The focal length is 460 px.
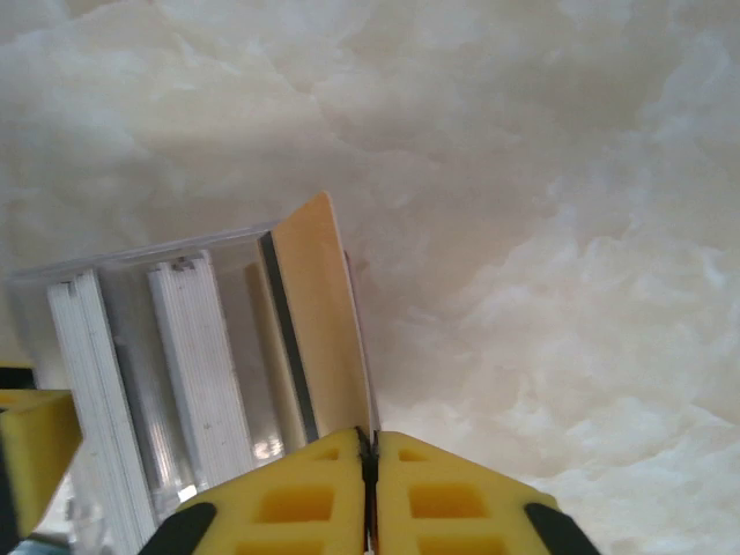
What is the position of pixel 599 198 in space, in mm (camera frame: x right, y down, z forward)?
(91, -34, 180)

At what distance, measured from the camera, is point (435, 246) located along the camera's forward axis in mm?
181

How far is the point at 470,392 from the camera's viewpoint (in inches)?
7.37

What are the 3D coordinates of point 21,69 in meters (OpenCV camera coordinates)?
(-0.133, -0.081, 0.171)

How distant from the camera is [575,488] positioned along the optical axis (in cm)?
19.2

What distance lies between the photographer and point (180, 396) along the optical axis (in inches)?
4.57

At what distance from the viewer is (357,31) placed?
0.172 metres

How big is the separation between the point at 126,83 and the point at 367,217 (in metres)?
0.105

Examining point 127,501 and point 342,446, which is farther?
point 127,501

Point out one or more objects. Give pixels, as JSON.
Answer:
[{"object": "clear box", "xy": [127, 260]}, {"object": "orange card", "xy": [324, 312]}]

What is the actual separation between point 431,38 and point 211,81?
86 millimetres

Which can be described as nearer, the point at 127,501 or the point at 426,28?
the point at 127,501

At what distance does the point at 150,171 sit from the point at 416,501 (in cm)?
16.0

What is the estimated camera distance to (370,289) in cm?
18.2

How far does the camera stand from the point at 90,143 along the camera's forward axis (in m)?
0.174

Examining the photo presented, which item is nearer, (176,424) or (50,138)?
(176,424)

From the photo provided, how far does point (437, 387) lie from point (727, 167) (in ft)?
0.479

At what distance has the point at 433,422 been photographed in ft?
0.618
